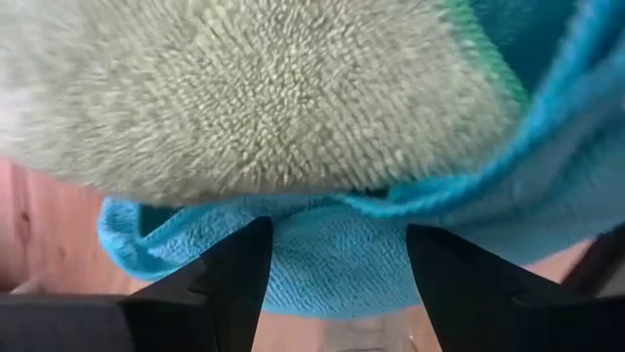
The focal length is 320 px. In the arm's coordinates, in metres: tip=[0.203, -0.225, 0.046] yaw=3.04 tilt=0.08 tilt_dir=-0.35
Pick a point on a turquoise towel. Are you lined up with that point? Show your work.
Turquoise towel: at (337, 258)
Where the gripper would land: (343, 233)
Gap right in the image ≈ -0.002 m
Gap up in the image ≈ -0.011 m
Image right, in the arm's axes = (cos(yaw), sin(yaw)) = (cos(3.04), sin(3.04)) = (-0.995, 0.101)
Image up, in the arm's axes = (-sin(yaw), cos(yaw)) = (-0.101, -0.995)
Move = gap right × image right + gap up × image up = -0.002 × (-0.995, 0.101) + (-0.011) × (-0.101, -0.995) = (0.003, 0.011) m
New position = tip + move = (0.203, -0.225) + (0.003, 0.011) = (0.206, -0.214) m
Distance to move = √(0.003² + 0.011²) = 0.011 m
Lined up (within 0.02 m)? 0.011 < 0.02, so yes
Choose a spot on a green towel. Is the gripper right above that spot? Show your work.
Green towel: at (245, 89)
Where the gripper would land: (343, 233)
Gap right in the image ≈ -0.026 m
Gap up in the image ≈ 0.049 m
Image right, in the arm's axes = (cos(yaw), sin(yaw)) = (cos(3.04), sin(3.04)) = (-0.995, 0.101)
Image up, in the arm's axes = (-sin(yaw), cos(yaw)) = (-0.101, -0.995)
Move = gap right × image right + gap up × image up = -0.026 × (-0.995, 0.101) + 0.049 × (-0.101, -0.995) = (0.021, -0.051) m
New position = tip + move = (0.203, -0.225) + (0.021, -0.051) = (0.224, -0.276) m
Distance to move = √(0.021² + (-0.051)²) = 0.055 m
Lined up (within 0.02 m)? 0.055 ≥ 0.02, so no
